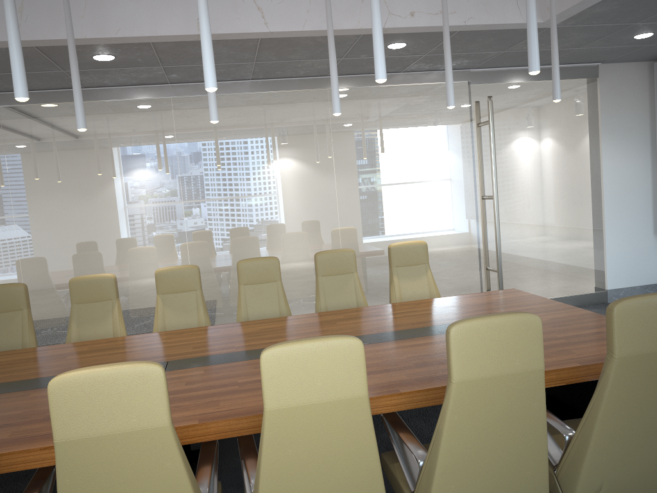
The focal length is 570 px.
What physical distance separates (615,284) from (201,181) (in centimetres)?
621

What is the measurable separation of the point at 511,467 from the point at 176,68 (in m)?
5.35

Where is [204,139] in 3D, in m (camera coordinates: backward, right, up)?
(-7.24, -1.58, 1.36)

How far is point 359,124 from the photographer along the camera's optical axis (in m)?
7.59

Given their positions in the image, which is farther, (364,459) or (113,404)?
(364,459)

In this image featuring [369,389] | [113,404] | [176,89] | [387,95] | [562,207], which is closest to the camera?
[113,404]

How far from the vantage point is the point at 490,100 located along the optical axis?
25.2 ft

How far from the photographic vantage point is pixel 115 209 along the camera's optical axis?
711 cm

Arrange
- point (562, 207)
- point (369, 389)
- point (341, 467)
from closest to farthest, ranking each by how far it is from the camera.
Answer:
point (341, 467), point (369, 389), point (562, 207)

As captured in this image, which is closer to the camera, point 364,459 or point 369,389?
point 364,459

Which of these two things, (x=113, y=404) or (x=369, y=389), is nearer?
(x=113, y=404)

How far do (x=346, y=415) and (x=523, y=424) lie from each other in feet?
2.78

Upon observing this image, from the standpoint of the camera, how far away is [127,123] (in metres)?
7.06

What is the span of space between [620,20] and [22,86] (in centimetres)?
564

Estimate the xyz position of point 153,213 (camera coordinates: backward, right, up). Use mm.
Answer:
(-7195, -2211, 418)

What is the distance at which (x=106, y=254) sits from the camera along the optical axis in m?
7.13

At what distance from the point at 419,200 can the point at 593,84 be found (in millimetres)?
3098

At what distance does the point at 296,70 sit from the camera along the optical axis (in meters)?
6.92

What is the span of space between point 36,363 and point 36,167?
135 inches

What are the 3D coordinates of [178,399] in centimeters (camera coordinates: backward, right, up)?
(-326, -86, -88)

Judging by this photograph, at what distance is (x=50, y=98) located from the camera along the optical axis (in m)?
6.84

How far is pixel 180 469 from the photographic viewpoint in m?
2.31

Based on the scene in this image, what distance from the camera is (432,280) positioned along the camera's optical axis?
607 centimetres
